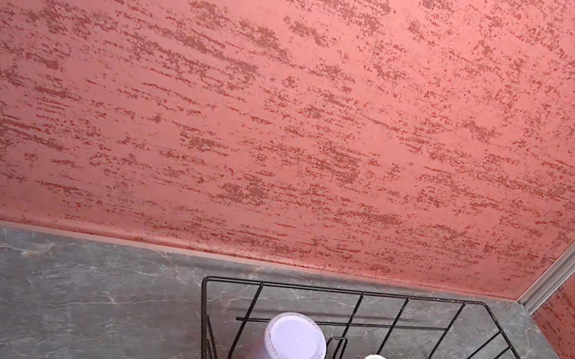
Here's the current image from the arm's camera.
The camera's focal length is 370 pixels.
the point at column 158, row 232 camera depth (cm): 60
the point at column 19, row 351 camera depth (cm): 41
the point at column 242, row 114 camera depth (cm): 51
